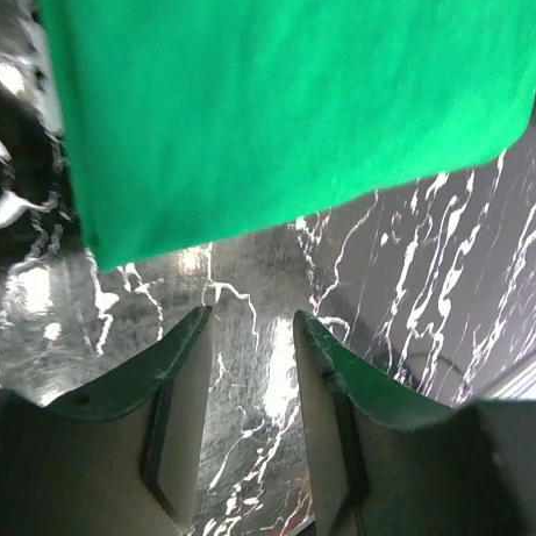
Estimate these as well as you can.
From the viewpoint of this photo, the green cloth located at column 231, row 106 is five inches away.
